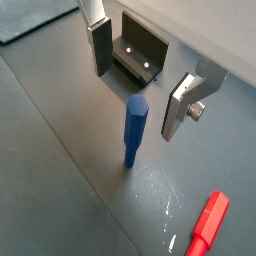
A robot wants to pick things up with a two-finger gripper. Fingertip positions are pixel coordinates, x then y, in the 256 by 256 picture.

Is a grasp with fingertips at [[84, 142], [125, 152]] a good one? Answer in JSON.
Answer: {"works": false, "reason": "misses"}

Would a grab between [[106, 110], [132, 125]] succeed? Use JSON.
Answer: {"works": false, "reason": "finger_hits_object"}

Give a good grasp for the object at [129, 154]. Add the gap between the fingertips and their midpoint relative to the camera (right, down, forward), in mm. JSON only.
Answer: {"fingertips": [[115, 122], [153, 132]], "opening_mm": 45, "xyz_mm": [11, 0, 182]}

